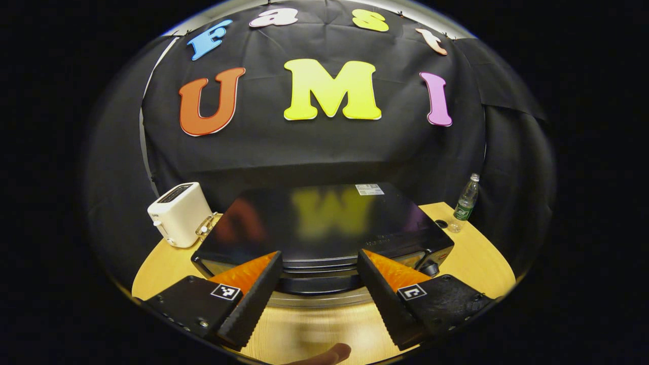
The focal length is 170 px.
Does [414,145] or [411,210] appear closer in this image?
[411,210]

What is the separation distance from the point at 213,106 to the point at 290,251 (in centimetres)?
57.4

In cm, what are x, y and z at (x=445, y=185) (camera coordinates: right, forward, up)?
(56.1, 58.6, 0.1)

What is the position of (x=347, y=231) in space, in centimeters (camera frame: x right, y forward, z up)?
(2.8, 17.8, -5.9)

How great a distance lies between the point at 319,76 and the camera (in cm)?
41.2

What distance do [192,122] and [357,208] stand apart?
2.057 ft

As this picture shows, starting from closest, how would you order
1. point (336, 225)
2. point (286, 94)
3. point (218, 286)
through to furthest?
1. point (218, 286)
2. point (336, 225)
3. point (286, 94)

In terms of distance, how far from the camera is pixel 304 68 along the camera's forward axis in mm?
396

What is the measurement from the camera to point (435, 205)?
52.1 cm

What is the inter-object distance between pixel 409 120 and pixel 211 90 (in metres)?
0.721

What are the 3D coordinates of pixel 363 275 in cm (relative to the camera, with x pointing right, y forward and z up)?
(3.5, 11.5, -8.6)

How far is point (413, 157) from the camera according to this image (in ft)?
1.713

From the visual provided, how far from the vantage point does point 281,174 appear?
49.8 cm

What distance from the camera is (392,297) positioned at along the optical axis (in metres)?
0.063

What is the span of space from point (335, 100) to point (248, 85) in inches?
11.77

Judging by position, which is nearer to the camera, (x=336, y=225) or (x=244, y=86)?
(x=336, y=225)

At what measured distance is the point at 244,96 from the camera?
1.337 ft

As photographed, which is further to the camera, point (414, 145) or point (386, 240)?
point (414, 145)

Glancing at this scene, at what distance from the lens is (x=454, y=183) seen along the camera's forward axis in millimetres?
586

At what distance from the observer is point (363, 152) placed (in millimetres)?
502

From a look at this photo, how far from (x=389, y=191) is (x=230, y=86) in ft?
1.956

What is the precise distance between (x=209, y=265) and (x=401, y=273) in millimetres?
191

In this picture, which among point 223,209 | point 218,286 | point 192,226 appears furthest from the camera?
point 223,209
